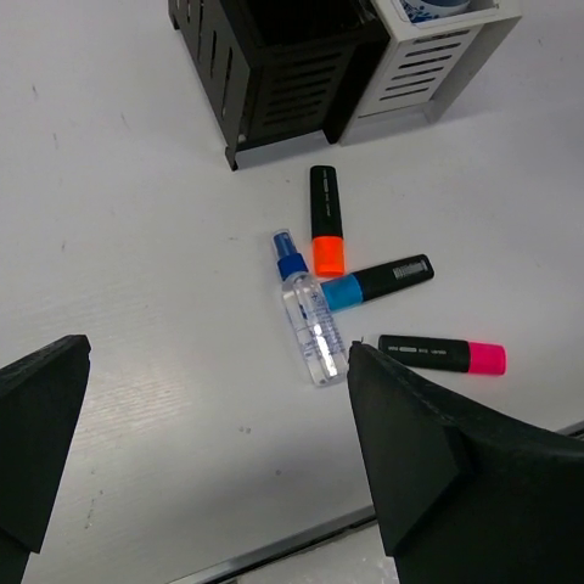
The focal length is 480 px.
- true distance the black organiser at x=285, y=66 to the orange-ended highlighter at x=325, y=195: 0.121 m
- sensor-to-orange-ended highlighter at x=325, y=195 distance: 0.420 m
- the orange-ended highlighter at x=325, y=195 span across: 0.025 m
